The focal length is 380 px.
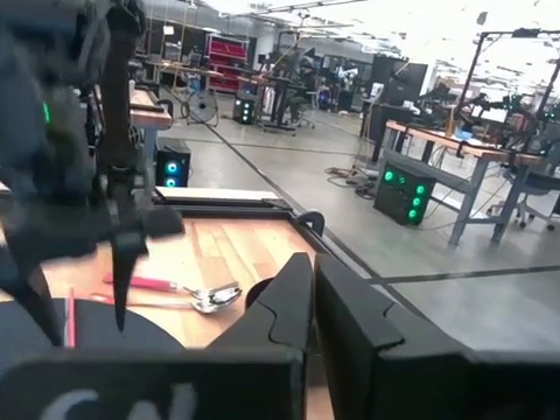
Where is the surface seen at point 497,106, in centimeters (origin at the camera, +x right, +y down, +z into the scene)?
(185.9, -88.3, 321.8)

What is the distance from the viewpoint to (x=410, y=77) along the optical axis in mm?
3945

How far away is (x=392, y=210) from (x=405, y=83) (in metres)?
1.454

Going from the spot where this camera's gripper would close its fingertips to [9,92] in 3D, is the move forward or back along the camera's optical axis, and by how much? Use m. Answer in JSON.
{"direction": "forward", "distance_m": 0.102}

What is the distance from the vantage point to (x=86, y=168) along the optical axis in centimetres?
28.8

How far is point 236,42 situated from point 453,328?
13.768ft

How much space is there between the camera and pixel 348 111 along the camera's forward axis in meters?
5.324

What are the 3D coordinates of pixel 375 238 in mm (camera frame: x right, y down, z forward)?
(750, 225, 2994)

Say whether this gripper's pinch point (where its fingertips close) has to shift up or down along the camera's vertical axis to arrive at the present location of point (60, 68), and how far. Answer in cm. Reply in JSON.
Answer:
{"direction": "up", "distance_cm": 11.9}

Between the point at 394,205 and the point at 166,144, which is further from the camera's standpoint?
the point at 394,205

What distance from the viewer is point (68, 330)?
440 millimetres

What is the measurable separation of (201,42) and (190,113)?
898 millimetres

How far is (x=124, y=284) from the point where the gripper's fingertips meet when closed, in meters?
0.262

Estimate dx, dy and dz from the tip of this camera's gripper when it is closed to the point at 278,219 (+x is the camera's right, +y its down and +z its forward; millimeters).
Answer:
(-13, 5, 757)

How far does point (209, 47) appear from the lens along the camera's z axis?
4.745 metres

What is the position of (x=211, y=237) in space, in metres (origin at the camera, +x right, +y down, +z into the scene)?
(-0.134, 0.053, 0.737)

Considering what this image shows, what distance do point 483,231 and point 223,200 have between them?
3.363 m

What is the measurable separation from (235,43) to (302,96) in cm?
113.1

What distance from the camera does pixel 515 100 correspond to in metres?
3.169

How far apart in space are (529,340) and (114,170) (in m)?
2.312

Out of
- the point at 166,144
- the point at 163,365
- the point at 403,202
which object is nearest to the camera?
the point at 163,365

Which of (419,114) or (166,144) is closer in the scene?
(166,144)

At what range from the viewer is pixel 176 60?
4.693m

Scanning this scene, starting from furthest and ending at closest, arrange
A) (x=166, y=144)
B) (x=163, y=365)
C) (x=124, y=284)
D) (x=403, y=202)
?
(x=403, y=202) → (x=166, y=144) → (x=124, y=284) → (x=163, y=365)

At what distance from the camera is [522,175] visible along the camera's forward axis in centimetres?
323.7

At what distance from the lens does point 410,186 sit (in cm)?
329.9

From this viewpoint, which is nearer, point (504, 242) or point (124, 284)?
point (124, 284)
